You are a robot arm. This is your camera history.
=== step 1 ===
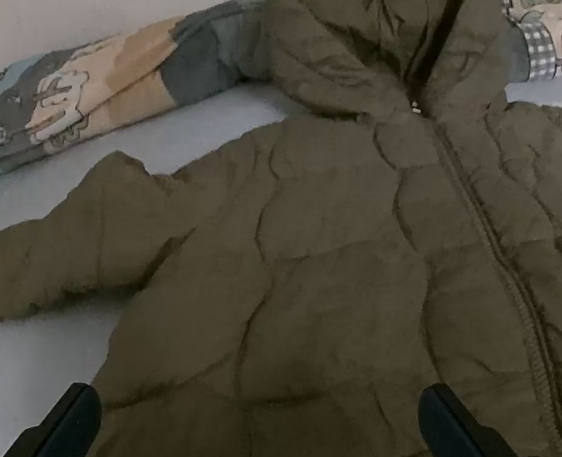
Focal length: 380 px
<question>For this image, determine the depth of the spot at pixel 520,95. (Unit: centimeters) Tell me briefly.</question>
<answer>It's roughly 42.6 cm from the lens.</answer>
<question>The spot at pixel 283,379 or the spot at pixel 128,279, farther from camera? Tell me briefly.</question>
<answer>The spot at pixel 128,279 is further.</answer>
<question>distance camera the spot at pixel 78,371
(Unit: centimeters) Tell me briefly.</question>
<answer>It's about 24.2 cm away.</answer>
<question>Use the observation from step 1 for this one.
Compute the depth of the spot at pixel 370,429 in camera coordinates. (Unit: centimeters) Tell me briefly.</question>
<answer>It's 14.6 cm away.</answer>
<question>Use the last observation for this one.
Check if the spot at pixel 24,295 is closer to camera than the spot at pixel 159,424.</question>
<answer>no</answer>
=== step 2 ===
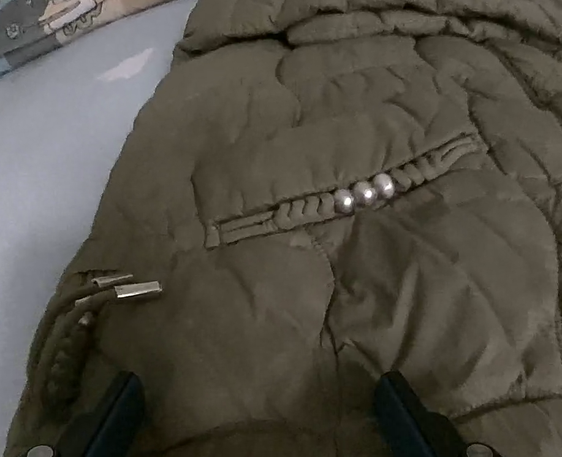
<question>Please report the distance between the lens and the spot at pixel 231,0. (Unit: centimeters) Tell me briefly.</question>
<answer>About 27.5 cm from the camera.</answer>
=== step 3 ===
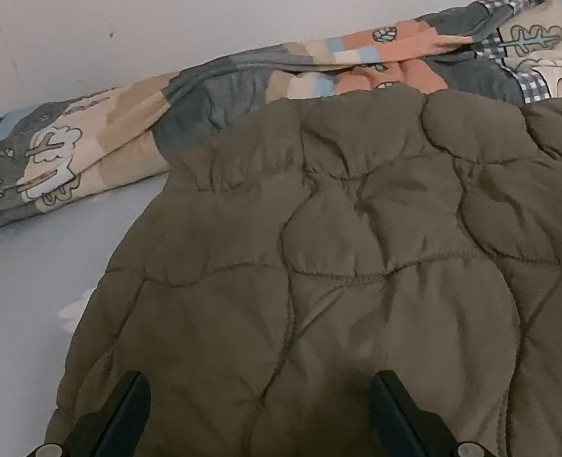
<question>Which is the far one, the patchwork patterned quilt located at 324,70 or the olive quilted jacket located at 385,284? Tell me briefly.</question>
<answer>The patchwork patterned quilt is more distant.</answer>
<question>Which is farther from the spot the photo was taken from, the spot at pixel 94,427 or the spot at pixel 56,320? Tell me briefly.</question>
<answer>The farther one is the spot at pixel 56,320.</answer>
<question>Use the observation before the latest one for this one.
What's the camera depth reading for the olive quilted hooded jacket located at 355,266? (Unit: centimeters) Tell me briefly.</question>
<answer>Around 13.8 cm.</answer>
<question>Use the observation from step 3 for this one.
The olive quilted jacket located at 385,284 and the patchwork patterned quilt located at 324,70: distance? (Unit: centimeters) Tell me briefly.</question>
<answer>46.3 cm or so.</answer>
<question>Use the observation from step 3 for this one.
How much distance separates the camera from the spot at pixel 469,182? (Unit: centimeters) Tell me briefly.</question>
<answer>I'd say 19.7 cm.</answer>
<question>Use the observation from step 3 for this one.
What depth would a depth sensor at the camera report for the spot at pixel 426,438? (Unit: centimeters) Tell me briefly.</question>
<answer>It's roughly 7.5 cm from the lens.</answer>
